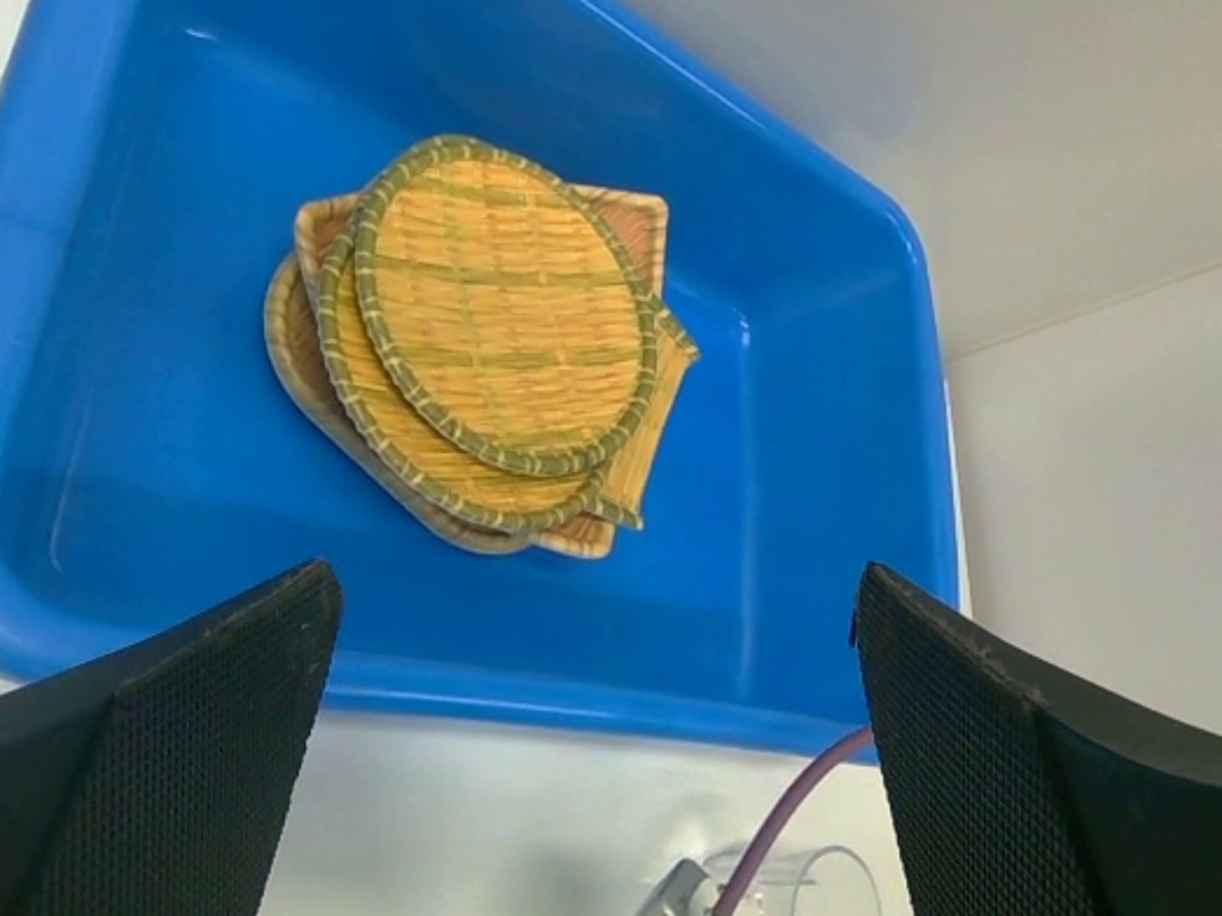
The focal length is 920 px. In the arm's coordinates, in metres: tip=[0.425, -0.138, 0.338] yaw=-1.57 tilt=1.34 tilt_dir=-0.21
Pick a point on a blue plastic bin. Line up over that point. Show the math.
Blue plastic bin: at (220, 68)
Where the gripper would land: (93, 727)
Error right in the image ~ -0.013 m (measured parallel to the ground, though from here the point appears right of the landing spot)
Error up in the image ~ 0.328 m
Image right, in the arm's axes = (cos(yaw), sin(yaw)) = (cos(-1.57), sin(-1.57)) = (0.001, -1.000)
Image up, in the arm's axes = (-sin(yaw), cos(yaw)) = (1.000, 0.001)
Move = error right * image right + error up * image up = -0.013 * (0.001, -1.000) + 0.328 * (1.000, 0.001) = (0.328, 0.013) m
Goal = tip + move = (0.425, -0.138) + (0.328, 0.013) = (0.753, -0.125) m
Distance to move = sqrt(0.328**2 + 0.013**2) = 0.328 m
Lined up to begin with (within 0.02 m)? 0.328 >= 0.02, so no
